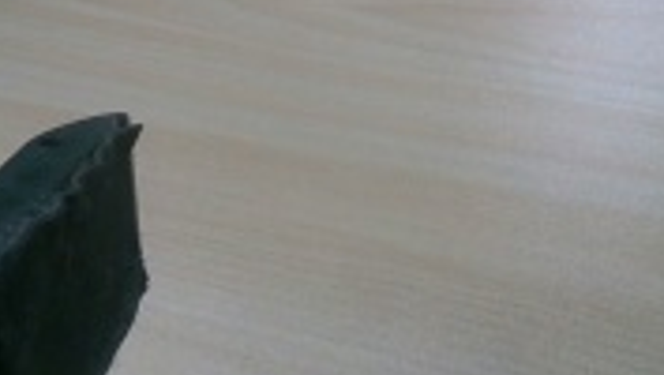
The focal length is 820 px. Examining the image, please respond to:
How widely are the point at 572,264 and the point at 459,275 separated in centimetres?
2.2

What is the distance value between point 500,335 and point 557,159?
0.05 m

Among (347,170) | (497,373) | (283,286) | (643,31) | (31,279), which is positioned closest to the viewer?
(31,279)

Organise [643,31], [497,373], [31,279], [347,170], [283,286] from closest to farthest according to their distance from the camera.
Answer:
1. [31,279]
2. [497,373]
3. [283,286]
4. [347,170]
5. [643,31]

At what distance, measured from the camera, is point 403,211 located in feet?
0.59

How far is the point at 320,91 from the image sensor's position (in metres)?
0.21

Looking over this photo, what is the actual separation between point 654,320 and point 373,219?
6.0 centimetres

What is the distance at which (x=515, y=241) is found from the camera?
168mm

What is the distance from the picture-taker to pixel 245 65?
0.23 metres

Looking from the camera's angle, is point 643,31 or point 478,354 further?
point 643,31

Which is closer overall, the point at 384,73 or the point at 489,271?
the point at 489,271

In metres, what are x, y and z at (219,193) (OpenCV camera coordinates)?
(-0.026, 0.001, 0.192)

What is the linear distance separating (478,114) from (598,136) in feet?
0.10

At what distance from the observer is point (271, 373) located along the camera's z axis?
156 millimetres

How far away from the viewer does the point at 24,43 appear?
25.5cm

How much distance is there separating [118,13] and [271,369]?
14.8 cm

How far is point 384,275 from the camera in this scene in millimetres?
168

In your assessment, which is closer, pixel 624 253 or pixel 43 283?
pixel 43 283

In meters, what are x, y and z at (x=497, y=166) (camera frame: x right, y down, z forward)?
(0.037, -0.005, 0.184)

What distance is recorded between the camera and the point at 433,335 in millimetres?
156

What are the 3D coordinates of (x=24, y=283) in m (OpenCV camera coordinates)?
(-0.026, 0.008, 0.071)

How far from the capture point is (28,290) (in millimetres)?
71

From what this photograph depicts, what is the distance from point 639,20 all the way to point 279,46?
0.10 metres
